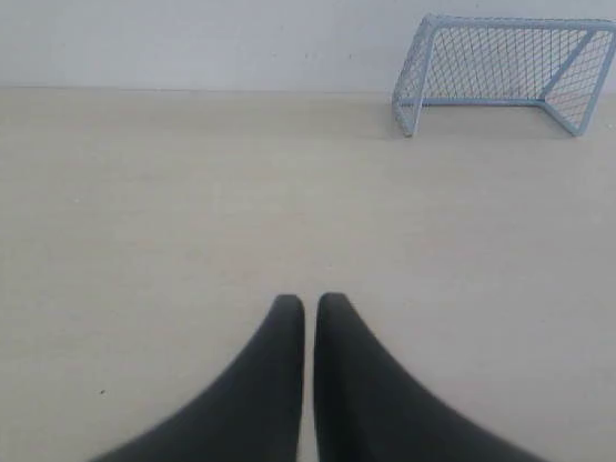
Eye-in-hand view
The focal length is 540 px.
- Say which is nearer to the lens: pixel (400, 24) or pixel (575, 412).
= pixel (575, 412)
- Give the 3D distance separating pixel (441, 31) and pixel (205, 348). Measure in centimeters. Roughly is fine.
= 46
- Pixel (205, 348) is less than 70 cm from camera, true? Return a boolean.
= true
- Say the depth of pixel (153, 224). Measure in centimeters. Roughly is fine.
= 46
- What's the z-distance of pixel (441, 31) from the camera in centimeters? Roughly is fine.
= 62
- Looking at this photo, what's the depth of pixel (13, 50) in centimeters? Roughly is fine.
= 64
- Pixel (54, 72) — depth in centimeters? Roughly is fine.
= 66
